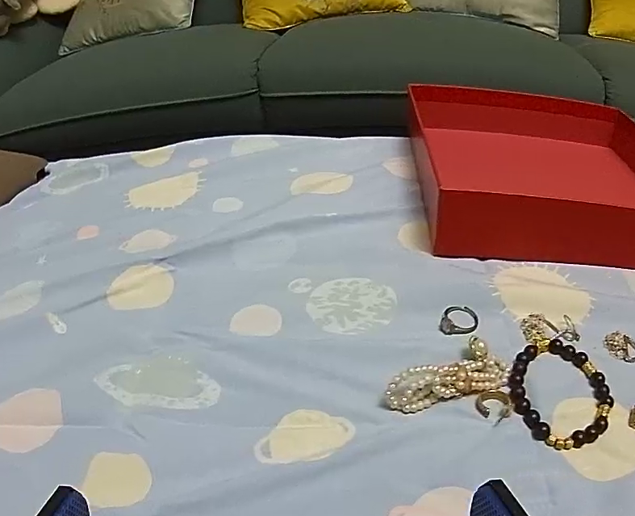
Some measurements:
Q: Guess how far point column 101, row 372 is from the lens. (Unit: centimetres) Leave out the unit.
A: 25.0
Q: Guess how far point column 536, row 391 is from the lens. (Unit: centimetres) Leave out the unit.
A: 22.6
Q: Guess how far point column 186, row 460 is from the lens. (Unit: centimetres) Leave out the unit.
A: 20.3
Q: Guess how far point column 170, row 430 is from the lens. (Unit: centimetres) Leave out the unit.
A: 21.8
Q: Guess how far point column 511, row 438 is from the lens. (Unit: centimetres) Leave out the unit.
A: 20.5
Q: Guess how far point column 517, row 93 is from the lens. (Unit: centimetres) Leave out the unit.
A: 46.9
